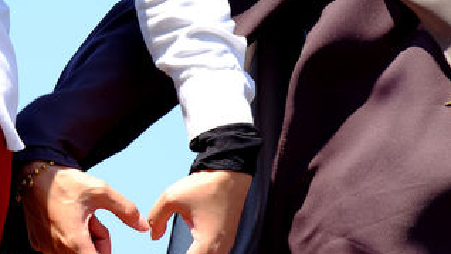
- camera depth of the black cuff trim at (227, 149): 1.68 m
